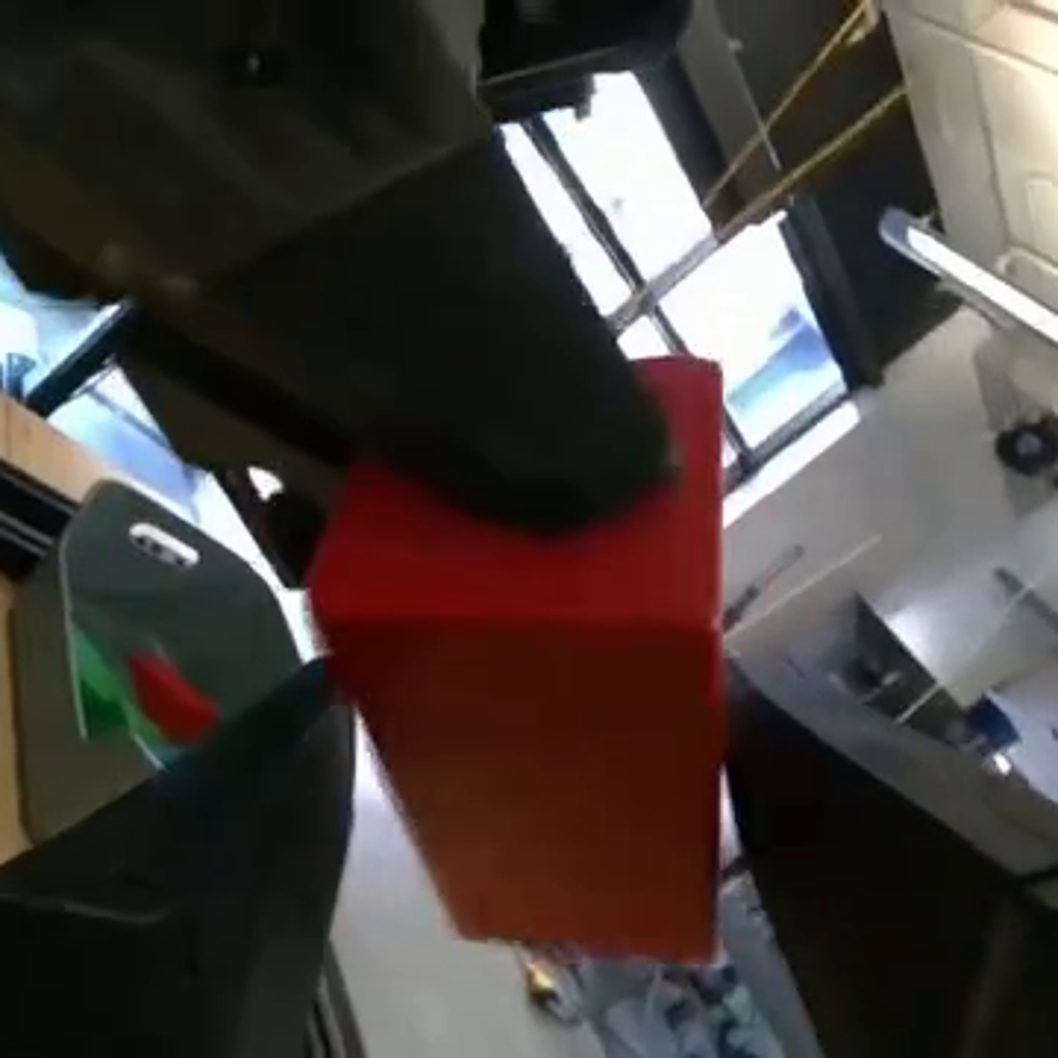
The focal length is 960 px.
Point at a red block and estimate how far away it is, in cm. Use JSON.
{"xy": [562, 662], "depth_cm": 8.3}
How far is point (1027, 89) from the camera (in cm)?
269.3
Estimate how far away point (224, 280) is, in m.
0.083
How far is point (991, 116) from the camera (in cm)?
287.2
